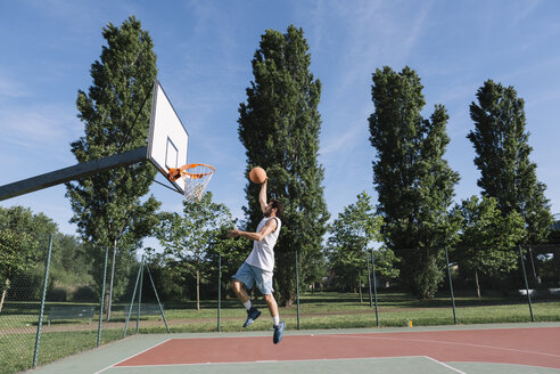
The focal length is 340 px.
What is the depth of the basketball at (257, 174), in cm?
452.3
